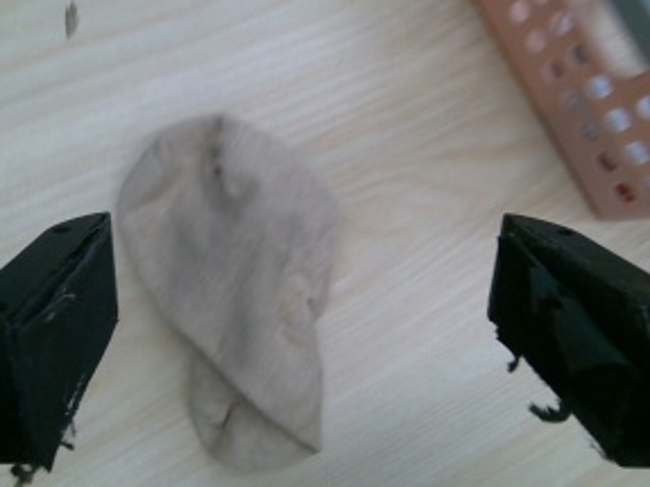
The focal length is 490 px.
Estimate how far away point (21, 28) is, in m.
0.21
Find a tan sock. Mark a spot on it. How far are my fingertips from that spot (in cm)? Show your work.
Where the fingertips would meet: at (304, 248), depth ≈ 11.4 cm
Tan sock: at (227, 211), depth ≈ 21.1 cm
Forward = object depth - fingertip depth = 21.1 - 11.4 = 9.7 cm
Right of the fingertips ≈ -2.5 cm
Down from the fingertips ≈ -0.9 cm
Distance = √(forward² + right² + down²) = √(9.7² + (-2.5)² + (-0.9)²) = 10.1 cm
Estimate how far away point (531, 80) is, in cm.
22.7
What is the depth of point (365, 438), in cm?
20.5
